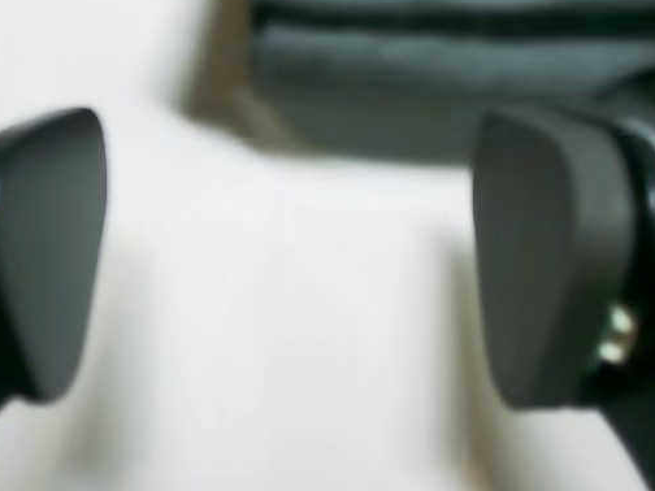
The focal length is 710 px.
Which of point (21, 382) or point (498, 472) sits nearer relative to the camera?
point (21, 382)

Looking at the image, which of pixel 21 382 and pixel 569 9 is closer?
pixel 21 382

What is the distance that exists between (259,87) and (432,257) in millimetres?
54

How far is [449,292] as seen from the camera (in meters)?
0.16

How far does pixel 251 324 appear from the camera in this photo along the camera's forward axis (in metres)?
0.16

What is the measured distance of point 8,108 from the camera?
0.514 ft

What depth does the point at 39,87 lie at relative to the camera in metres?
0.16

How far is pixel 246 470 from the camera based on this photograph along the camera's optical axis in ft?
0.56

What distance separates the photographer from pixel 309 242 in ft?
0.52

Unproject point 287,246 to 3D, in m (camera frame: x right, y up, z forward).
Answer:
(-0.009, 0.000, 0.160)

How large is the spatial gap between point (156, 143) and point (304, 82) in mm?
40

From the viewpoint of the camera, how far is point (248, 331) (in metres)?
0.16

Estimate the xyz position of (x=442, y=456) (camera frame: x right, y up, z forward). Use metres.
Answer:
(0.026, -0.048, 0.166)

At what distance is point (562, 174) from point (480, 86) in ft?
0.20

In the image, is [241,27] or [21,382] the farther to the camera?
[241,27]

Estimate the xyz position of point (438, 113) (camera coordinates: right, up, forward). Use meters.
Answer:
(0.024, 0.029, 0.153)

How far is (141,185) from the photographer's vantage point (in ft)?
0.52

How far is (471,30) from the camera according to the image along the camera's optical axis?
0.428ft

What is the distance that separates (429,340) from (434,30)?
69mm

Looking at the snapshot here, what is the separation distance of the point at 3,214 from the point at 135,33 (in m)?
0.09

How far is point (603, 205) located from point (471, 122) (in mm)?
80
